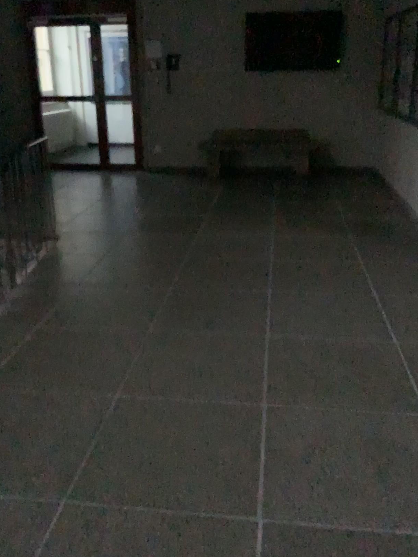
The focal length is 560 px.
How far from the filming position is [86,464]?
2.16 metres

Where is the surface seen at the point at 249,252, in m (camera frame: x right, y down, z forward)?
(0.33, -0.21, 4.52)

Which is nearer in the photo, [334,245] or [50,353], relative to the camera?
[50,353]

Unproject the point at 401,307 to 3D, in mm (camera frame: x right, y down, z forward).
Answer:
(1188, 174, 3466)

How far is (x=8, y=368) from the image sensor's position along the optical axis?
2.83m

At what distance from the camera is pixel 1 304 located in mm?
3628

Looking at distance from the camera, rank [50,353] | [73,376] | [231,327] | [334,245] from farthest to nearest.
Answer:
[334,245]
[231,327]
[50,353]
[73,376]

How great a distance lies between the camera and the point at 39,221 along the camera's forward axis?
4.48 meters

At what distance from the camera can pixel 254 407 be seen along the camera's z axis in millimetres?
2498

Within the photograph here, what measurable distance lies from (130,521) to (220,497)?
32cm

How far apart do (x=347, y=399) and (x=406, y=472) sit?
1.59ft

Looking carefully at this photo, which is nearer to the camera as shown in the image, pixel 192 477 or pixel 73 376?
pixel 192 477

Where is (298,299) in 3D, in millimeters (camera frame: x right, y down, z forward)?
(577, 133, 3617)

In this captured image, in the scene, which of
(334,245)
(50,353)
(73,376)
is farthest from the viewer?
(334,245)

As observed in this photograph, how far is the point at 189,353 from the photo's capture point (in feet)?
9.78

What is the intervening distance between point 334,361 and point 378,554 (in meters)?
1.19

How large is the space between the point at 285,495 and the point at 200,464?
0.35m

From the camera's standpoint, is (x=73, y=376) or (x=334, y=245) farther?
(x=334, y=245)

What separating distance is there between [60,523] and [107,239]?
3.22 m

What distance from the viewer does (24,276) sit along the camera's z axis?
4047mm

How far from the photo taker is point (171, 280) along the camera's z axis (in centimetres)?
397

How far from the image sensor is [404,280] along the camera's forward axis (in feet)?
12.7

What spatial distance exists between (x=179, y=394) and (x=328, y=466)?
2.55ft
